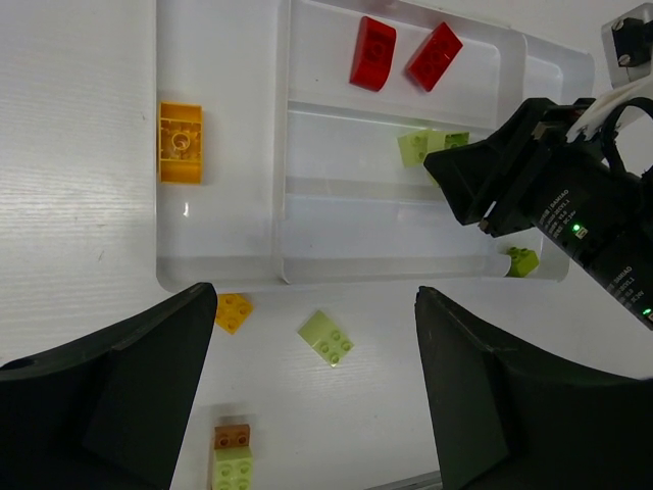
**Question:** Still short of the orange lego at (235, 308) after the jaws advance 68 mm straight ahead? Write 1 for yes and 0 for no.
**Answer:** 1

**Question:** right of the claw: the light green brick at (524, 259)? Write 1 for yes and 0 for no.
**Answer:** 1

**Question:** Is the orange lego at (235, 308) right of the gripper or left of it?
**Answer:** left

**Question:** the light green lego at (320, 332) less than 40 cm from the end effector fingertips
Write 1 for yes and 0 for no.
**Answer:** 1

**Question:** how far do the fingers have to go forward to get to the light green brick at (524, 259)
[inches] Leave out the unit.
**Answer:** 8

